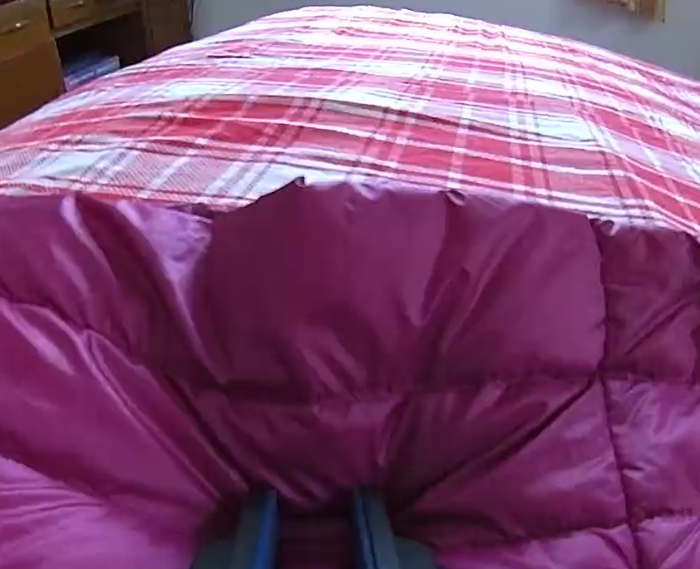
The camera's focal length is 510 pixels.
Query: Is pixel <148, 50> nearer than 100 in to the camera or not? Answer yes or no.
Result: yes
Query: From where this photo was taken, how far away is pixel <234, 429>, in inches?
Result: Its depth is about 4.3 in.
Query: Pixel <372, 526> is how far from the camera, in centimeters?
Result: Maybe 9.4 cm.
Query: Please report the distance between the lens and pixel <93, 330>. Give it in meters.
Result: 0.117 m, roughly.
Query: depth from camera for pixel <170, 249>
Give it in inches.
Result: Estimated at 5.1 in.
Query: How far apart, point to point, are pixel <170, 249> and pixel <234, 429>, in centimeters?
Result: My estimate is 5.2 cm.
